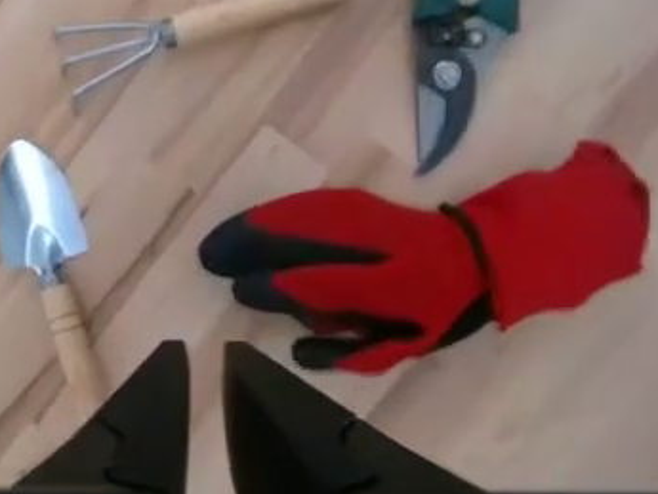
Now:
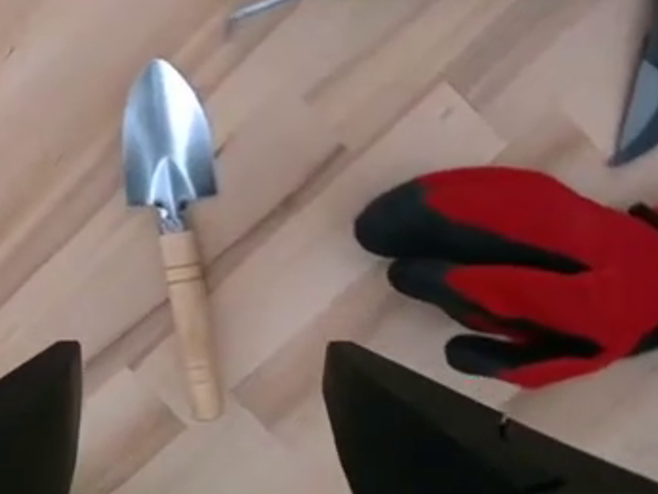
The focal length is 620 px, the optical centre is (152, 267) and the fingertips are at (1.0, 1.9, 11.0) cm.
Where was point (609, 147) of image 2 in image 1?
[413, 160]
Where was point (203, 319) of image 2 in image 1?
[88, 364]
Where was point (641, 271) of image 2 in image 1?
[442, 256]
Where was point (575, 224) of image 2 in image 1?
[383, 226]
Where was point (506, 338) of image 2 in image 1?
[352, 335]
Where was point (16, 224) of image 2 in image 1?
out of view
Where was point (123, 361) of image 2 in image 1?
[27, 417]
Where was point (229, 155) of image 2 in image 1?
[94, 212]
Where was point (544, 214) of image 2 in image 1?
[356, 221]
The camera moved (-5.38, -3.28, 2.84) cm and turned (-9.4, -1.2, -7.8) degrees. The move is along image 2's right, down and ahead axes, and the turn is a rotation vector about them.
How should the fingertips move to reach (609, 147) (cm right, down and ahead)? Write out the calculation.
In image 1: (413, 160)
Lens distortion: small
Without the rotation = (413, 160) rotated by (9.4, 1.2, 7.8) degrees = (459, 90)
Parallax in x = 459 - 609 = -150 px
Pixels from centre = 459 - 152 = 307 px
Depth = (focal length × move right - pixels from centre × move ahead) / parallax = (620 × (-5.38) - 307 × 2.84) / (-150) = (-3335.6 - 871.88) / (-150) = -4207.48 / (-150) = 28.0 cm
Right of the camera ≈ 20.9 cm
Down from the camera ≈ -5.5 cm
Offset = (right, down, depth) - fingertips = (20.9, -5.5, 28.0) - (1.0, 1.9, 11.0) = (19.9, -7.4, 17.0) cm
Between the fingers? no
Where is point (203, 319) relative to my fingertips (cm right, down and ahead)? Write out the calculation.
In image 1: (88, 364)
Lens distortion: small
Without the rotation = (88, 364) rotated by (9.4, 1.2, 7.8) degrees = (96, 253)
Parallax in x = 96 - 203 = -107 px
Pixels from centre = 96 - 152 = -56 px
Depth = (focal length × move right - pixels from centre × move ahead) / parallax = (620 × (-5.38) - (-56) × 2.84) / (-107) = (-3335.6 - (-159.04)) / (-107) = -3176.56 / (-107) = 29.7 cm
Right of the camera = (x - centre x) × depth / focal length = (203 - 152) × 29.7 / 620 = 2.4 cm
Down from the camera = (y - centre y) × depth / focal length = (319 - 267) × 29.7 / 620 = 2.5 cm
Offset = (right, down, depth) - fingertips = (2.4, 2.5, 29.7) - (1.0, 1.9, 11.0) = (1.4, 0.6, 18.7) cm
Between the fingers? no
